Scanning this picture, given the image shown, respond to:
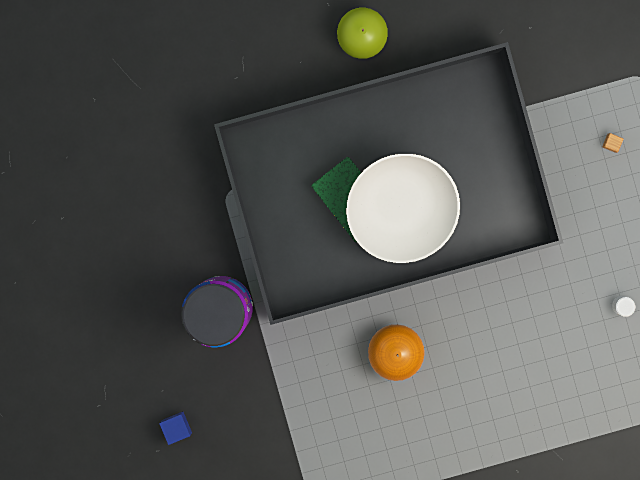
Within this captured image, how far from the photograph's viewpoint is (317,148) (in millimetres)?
2019

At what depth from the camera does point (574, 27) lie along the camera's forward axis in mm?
2020

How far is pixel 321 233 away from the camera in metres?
2.02

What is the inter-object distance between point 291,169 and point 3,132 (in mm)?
376

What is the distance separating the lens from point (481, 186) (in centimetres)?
202.0

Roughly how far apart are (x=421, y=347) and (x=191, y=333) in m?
0.30

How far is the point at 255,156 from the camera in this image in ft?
6.63

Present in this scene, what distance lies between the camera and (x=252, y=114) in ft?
6.39

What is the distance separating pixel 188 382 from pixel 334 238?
0.27m

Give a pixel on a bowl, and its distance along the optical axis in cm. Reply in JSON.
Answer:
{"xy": [403, 208], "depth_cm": 199.0}

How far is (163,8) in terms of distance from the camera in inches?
79.54

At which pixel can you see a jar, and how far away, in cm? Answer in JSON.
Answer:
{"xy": [216, 311], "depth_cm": 187.5}

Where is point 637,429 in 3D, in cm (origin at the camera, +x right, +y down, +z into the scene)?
(41.3, 24.6, 203.1)

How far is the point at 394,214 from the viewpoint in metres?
1.99

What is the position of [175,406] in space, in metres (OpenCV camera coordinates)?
(-0.188, 0.217, 2.032)

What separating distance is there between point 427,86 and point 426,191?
14.0cm
